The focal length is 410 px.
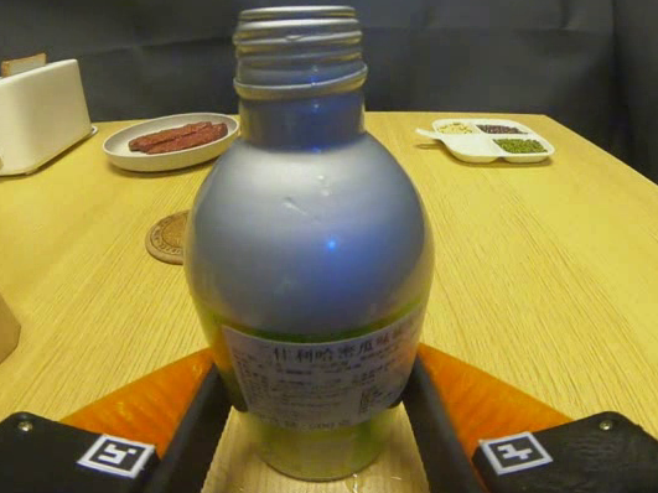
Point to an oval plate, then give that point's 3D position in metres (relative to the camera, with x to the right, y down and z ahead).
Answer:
[170, 164], at (-0.180, -0.103, 0.426)

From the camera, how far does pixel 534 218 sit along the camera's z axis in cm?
31.8

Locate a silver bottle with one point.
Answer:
(307,250)

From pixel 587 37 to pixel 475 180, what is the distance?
0.522m

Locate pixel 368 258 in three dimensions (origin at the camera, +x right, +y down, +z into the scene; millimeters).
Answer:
(8, 3, 81)

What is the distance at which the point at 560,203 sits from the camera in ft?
1.109

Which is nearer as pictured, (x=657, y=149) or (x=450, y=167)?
(x=450, y=167)

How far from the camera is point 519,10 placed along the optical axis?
57.6 centimetres

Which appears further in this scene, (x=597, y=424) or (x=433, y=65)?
(x=433, y=65)

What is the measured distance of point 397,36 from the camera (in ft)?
2.117

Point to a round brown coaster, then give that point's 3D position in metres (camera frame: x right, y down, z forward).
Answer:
(166,237), at (-0.131, -0.006, 0.310)

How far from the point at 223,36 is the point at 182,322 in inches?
26.78

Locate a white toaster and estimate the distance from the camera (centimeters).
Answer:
(25,117), 42.5 centimeters

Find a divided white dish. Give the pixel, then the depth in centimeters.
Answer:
[490,141], 46.2 centimeters

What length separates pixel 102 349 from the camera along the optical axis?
210 millimetres

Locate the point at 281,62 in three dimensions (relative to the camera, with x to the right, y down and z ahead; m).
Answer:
(-0.009, -0.041, 0.071)

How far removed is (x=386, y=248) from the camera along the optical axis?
0.083m

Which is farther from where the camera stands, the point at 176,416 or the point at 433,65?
the point at 433,65

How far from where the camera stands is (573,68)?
60.8cm

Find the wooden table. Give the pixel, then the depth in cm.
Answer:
[609,285], 23.1 cm

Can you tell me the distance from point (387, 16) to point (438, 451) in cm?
76.1

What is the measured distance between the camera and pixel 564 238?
0.287 m

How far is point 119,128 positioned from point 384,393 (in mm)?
711
